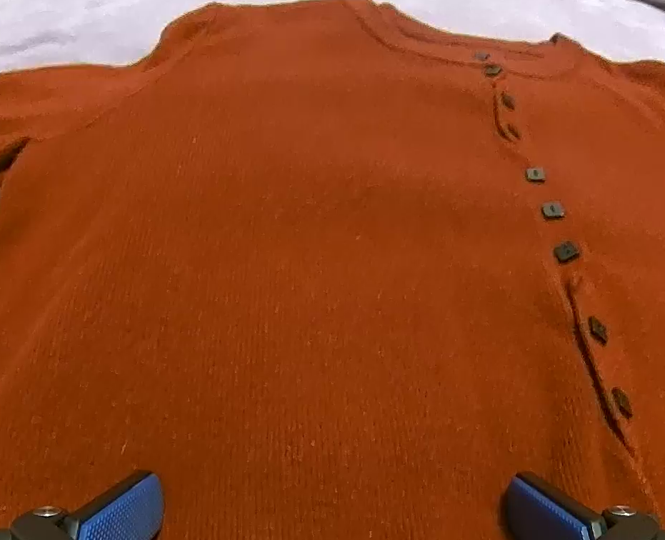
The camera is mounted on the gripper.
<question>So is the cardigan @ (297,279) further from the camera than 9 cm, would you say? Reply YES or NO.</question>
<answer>YES.</answer>
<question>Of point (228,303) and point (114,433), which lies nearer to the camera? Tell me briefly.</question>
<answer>Of the two, point (228,303) and point (114,433), the one nearest the camera is point (114,433).</answer>
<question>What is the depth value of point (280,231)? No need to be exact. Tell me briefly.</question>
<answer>The camera is separated from point (280,231) by 20 cm.</answer>
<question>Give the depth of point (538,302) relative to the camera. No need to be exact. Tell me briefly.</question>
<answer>The z-distance from the camera to point (538,302) is 19 cm.</answer>
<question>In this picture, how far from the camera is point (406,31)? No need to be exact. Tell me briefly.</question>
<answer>The estimated depth of point (406,31) from the camera is 36 cm.</answer>
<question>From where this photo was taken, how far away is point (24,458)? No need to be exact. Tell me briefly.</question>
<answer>From where the picture was taken, point (24,458) is about 13 cm away.</answer>
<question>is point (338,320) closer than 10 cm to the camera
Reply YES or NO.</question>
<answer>NO.</answer>
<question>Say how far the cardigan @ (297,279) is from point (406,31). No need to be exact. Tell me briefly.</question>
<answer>A straight line from the cardigan @ (297,279) to point (406,31) would be 26 cm long.</answer>
